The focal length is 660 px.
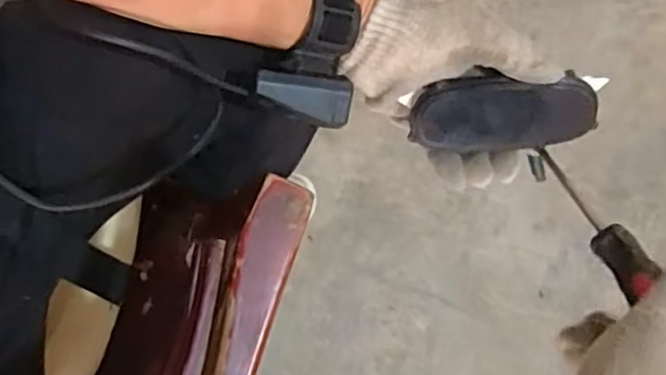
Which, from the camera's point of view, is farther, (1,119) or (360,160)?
(360,160)

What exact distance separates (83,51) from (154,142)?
3.17 inches

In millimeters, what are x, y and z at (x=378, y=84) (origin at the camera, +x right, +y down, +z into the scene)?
(32, -73, 462)

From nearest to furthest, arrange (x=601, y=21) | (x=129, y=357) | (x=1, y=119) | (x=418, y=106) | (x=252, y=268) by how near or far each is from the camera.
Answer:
1. (x=252, y=268)
2. (x=1, y=119)
3. (x=418, y=106)
4. (x=129, y=357)
5. (x=601, y=21)

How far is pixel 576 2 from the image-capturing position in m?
1.02

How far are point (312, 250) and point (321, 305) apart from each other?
0.08 m

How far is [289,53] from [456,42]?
0.11 metres

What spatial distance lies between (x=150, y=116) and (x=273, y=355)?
543 mm

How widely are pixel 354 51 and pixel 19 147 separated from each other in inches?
9.29

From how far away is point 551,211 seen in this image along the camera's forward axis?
0.96m

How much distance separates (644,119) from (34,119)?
855 millimetres

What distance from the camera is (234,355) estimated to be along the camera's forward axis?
0.28 meters

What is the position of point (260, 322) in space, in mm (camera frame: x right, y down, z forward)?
(-31, 57, 281)

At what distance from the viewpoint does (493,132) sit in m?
0.48

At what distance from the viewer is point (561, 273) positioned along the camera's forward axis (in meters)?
0.96

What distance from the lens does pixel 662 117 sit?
38.87 inches

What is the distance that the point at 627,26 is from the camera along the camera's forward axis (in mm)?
1024

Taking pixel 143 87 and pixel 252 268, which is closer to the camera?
pixel 252 268

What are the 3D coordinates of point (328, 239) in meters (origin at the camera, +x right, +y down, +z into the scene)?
(-0.007, 0.074, 0.943)

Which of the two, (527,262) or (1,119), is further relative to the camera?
(527,262)

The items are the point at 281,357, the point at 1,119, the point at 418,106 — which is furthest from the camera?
the point at 281,357

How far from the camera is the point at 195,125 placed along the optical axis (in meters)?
0.48

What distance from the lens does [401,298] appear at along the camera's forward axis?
36.76 inches
